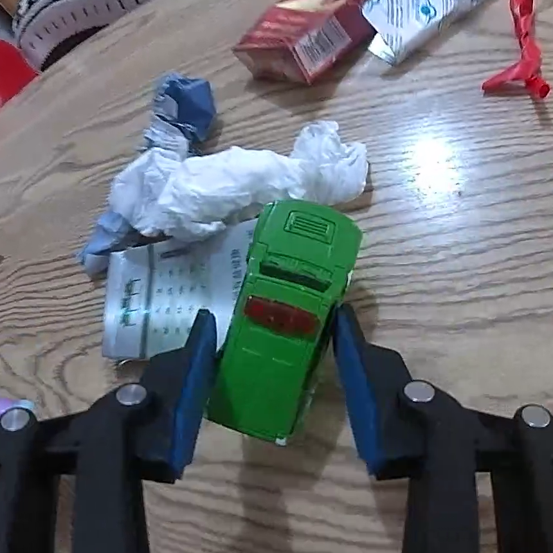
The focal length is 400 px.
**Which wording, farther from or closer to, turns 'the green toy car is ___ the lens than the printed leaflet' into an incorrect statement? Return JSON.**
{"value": "farther from"}

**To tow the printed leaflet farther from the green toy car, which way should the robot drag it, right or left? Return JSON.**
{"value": "left"}

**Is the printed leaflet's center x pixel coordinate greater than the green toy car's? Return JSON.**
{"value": "no"}

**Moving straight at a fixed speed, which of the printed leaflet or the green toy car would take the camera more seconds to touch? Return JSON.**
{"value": "the printed leaflet"}

